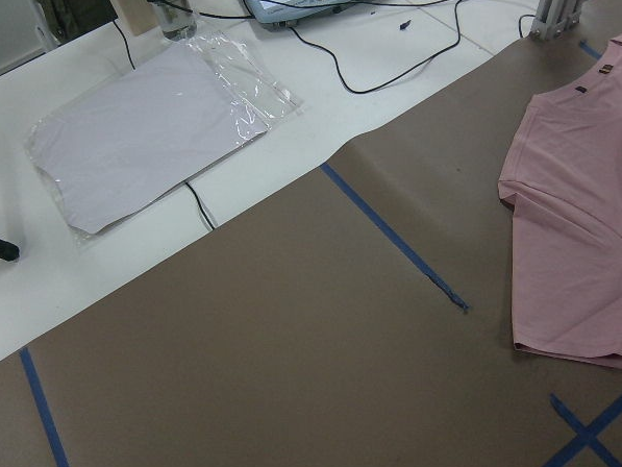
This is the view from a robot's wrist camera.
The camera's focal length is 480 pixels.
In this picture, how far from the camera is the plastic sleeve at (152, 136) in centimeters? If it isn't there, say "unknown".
Approximately 81.5 centimetres
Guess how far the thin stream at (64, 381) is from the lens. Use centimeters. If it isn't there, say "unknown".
unknown
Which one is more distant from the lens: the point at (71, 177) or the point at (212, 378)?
The point at (71, 177)
